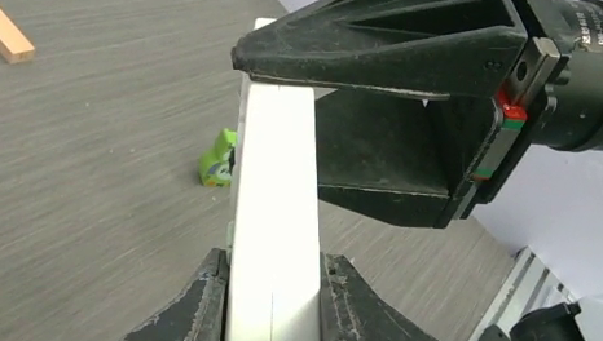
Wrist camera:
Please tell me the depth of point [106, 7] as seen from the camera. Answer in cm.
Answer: 65.4 centimetres
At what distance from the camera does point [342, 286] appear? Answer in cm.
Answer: 11.3 centimetres
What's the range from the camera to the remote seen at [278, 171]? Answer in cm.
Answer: 13.8 centimetres
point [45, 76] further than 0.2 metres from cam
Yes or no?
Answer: Yes
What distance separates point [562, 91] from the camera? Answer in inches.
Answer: 7.8 inches
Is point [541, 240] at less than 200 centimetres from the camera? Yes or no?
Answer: Yes
